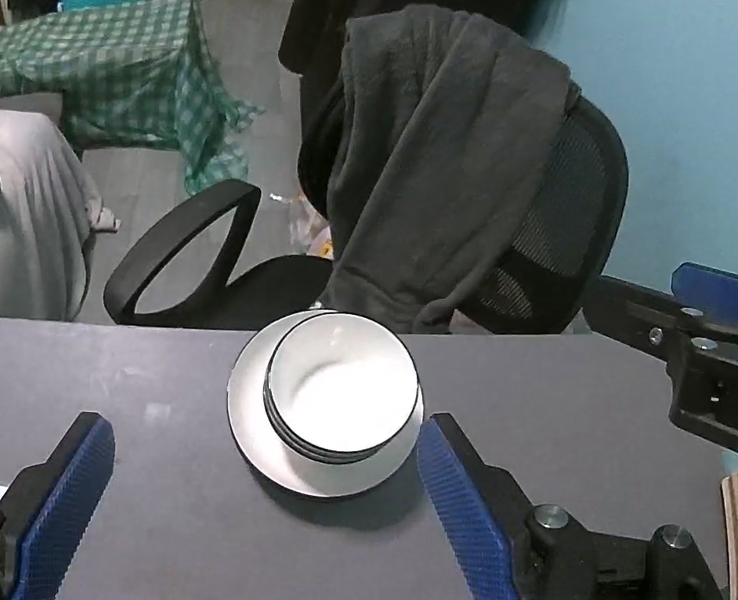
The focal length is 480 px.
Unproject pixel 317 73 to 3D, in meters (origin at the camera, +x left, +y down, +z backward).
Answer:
(0.111, -0.580, -1.134)

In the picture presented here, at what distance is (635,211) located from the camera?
0.721 meters

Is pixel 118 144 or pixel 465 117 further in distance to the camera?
pixel 118 144

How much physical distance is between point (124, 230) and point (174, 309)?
0.714 m

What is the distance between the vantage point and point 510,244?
0.624 m

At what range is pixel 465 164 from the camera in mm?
555

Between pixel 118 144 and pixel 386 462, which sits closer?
pixel 386 462

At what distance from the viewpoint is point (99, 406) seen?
37.4cm

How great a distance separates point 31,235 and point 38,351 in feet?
1.957

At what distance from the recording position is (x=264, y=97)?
1.644 metres

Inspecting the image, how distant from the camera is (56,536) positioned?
0.235ft

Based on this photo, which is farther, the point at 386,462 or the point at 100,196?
the point at 100,196

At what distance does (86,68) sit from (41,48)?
0.718 ft

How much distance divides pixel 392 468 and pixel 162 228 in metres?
0.400

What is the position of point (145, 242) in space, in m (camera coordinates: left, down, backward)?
(0.270, -0.071, -0.538)

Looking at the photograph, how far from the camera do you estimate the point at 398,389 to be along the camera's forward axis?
335mm

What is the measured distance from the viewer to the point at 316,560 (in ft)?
1.175

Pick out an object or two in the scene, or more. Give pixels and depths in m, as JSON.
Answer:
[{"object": "grey table", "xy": [150, 546], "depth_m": 0.327}, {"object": "white plate", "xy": [255, 442], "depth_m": 0.356}, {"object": "grey garment", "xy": [463, 170], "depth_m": 0.560}]
